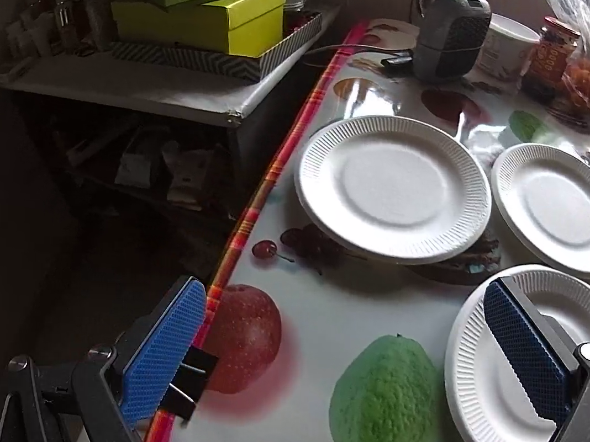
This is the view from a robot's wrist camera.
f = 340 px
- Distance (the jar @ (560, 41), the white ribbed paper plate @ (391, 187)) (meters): 0.38
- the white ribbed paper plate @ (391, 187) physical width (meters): 0.17
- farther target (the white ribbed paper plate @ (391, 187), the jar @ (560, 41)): jar
